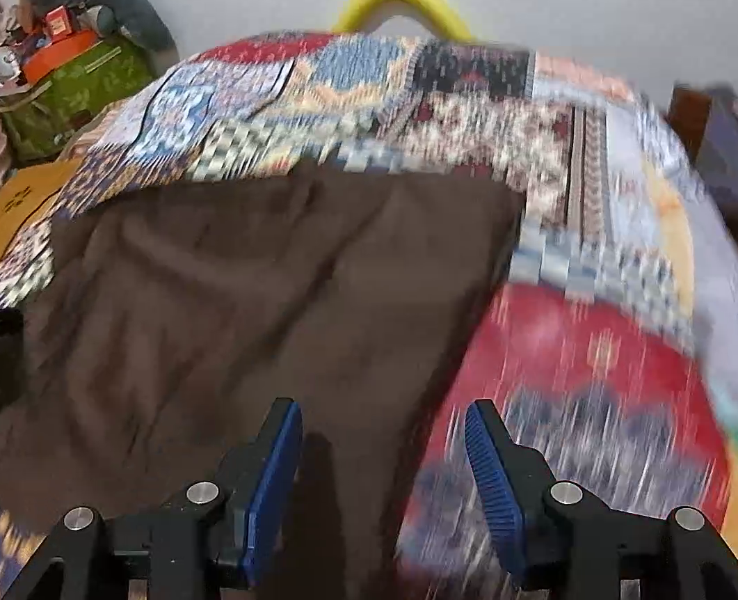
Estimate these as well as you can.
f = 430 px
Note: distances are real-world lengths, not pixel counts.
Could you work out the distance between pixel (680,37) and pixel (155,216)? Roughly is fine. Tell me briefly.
About 139 centimetres apart.

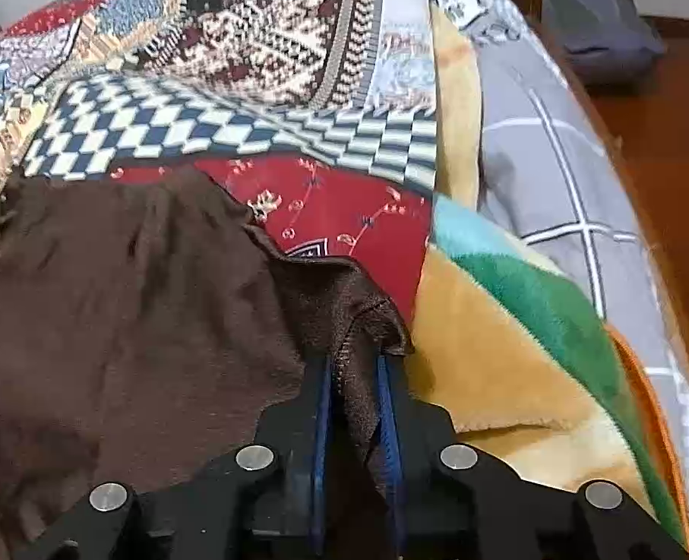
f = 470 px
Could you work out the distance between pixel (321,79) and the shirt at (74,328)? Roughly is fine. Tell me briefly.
About 25 centimetres apart.

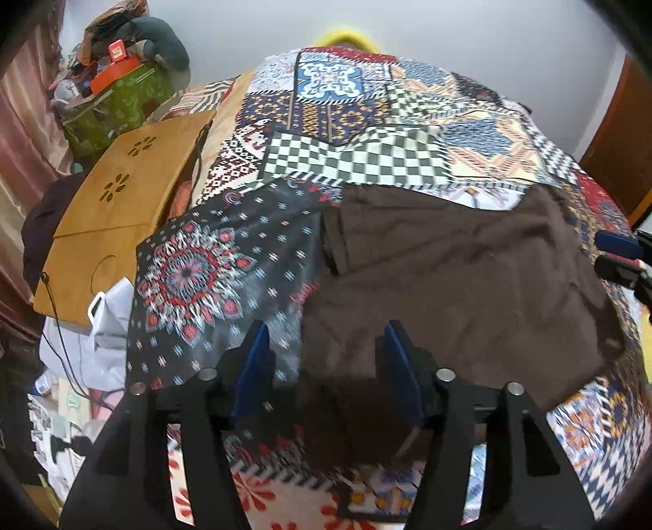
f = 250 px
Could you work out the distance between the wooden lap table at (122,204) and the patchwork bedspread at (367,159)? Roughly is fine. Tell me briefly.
About 39 centimetres apart.

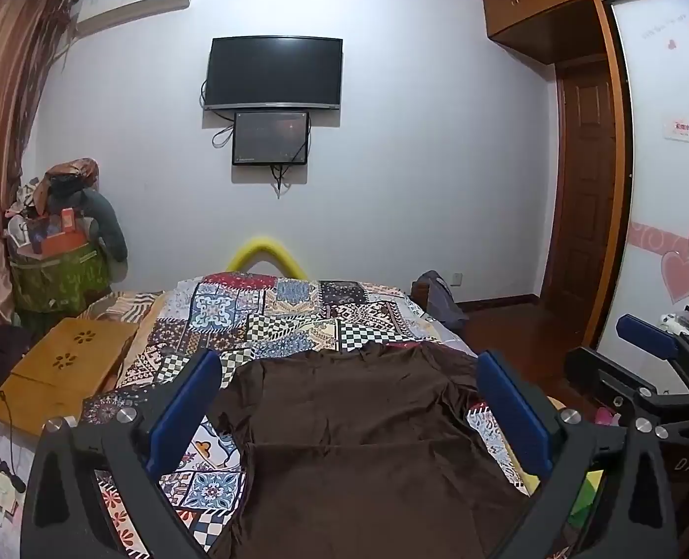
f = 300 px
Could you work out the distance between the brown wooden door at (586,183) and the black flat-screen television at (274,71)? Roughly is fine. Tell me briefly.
About 214 centimetres apart.

